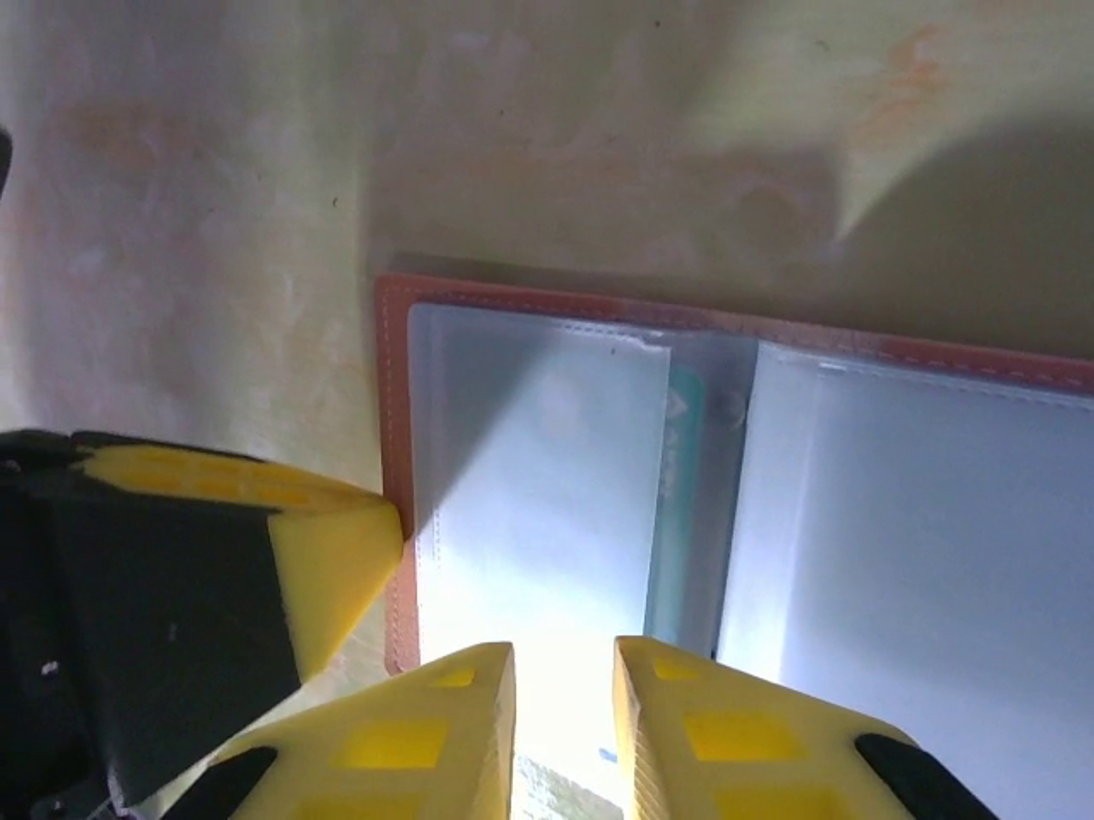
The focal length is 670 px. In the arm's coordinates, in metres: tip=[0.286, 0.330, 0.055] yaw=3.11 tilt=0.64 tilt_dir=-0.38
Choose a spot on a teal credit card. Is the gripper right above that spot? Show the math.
Teal credit card: pixel (691, 497)
Going straight down, the gripper lands at: (668, 577)
Offset right in the image ≈ 0.005 m
Offset up in the image ≈ 0.015 m
Image right, in the arm's axes = (cos(yaw), sin(yaw)) = (cos(3.11), sin(3.11)) = (-1.000, 0.032)
Image up, in the arm's axes = (-sin(yaw), cos(yaw)) = (-0.032, -1.000)
Move = offset right × image right + offset up × image up = 0.005 × (-1.000, 0.032) + 0.015 × (-0.032, -1.000) = (-0.005, -0.015) m
New position = tip + move = (0.286, 0.330) + (-0.005, -0.015) = (0.281, 0.315) m
Distance to move = √((-0.005)² + (-0.015)²) = 0.016 m
Lined up (within 0.02 m)? 0.016 < 0.02, so yes
